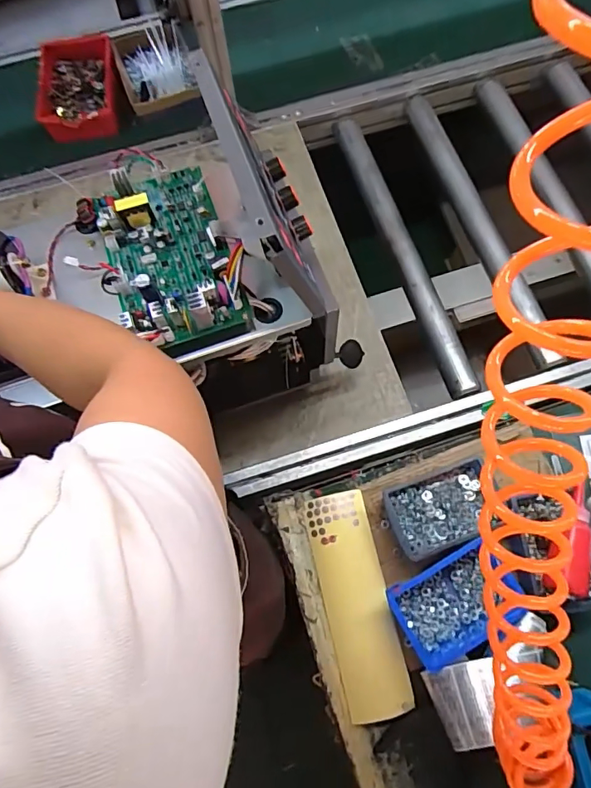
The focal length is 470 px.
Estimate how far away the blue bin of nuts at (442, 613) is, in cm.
58.6
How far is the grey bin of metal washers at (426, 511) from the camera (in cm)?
62.8
